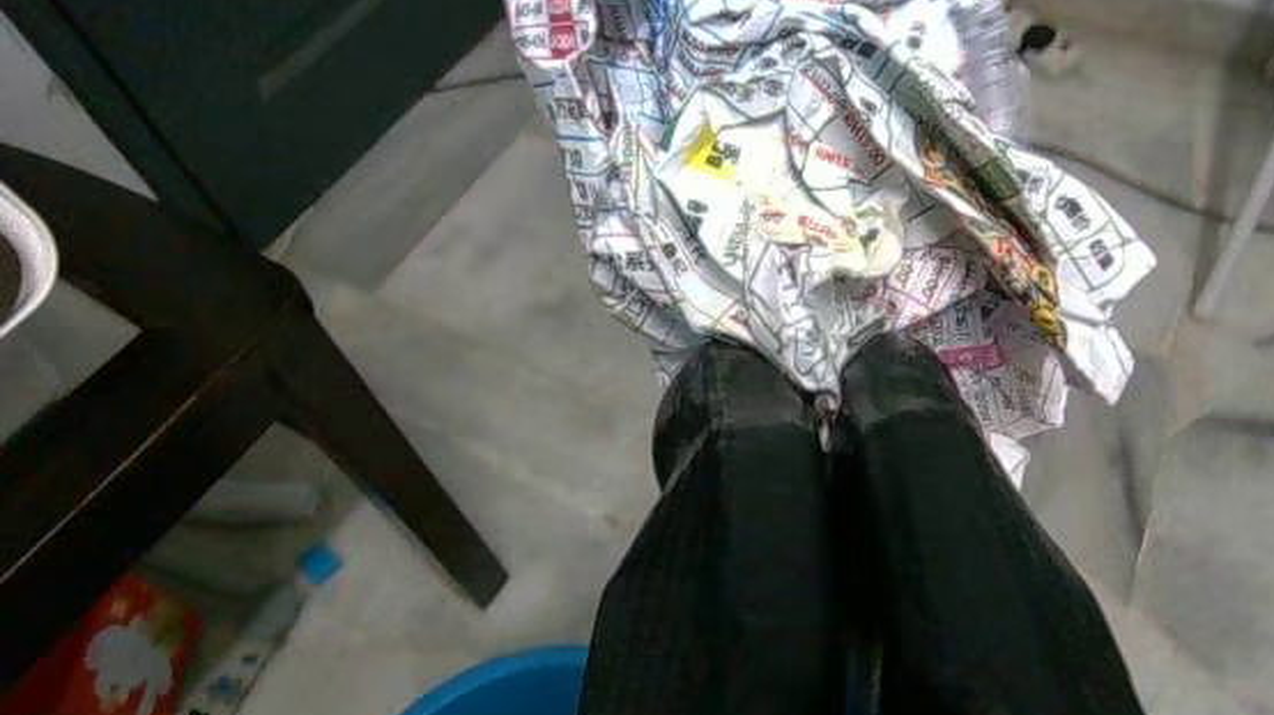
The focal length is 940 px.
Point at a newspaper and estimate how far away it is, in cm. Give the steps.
Location: (760, 28)
Endpoints: (578, 226), (1013, 57)
Apparent span = sqrt((1013 - 578)**2 + (226 - 57)**2) = 467 px
Real span ~ 5.2 cm
Distance = focal length * real span / apparent span = 940 * 5.2 / 467 = 10.5 cm
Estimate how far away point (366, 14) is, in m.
1.050
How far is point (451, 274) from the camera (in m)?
1.001
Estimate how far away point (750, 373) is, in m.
0.088
